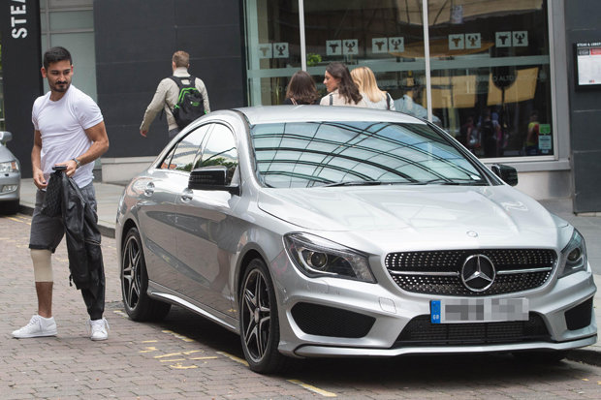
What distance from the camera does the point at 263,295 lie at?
6.16m

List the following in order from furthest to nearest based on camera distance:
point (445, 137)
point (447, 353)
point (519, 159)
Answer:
1. point (519, 159)
2. point (445, 137)
3. point (447, 353)

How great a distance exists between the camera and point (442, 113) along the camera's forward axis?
1672 centimetres

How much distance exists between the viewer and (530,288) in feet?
19.2

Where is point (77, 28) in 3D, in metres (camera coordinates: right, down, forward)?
(-4.97, -3.82, 24.86)

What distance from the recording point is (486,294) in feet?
18.9

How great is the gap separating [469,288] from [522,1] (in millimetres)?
11460

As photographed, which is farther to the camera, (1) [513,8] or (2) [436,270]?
(1) [513,8]

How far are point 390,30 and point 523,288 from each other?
1143 cm

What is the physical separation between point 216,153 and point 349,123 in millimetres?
894

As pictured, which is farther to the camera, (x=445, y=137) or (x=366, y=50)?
(x=366, y=50)

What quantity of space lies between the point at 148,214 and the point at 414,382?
2731 mm

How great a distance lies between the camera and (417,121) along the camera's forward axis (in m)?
7.68

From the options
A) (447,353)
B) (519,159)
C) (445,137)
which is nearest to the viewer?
(447,353)

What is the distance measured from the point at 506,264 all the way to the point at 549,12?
11.2 m

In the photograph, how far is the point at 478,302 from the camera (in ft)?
18.7

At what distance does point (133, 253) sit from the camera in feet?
27.6

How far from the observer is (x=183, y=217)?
24.2 ft

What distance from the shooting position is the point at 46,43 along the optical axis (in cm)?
2497

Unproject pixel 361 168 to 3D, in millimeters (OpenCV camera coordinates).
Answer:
(373, -197, 6875)

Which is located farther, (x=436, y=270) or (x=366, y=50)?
(x=366, y=50)

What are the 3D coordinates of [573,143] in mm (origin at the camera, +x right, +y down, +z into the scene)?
(3510, -723, 14375)

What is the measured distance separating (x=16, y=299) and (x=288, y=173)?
3.76 metres
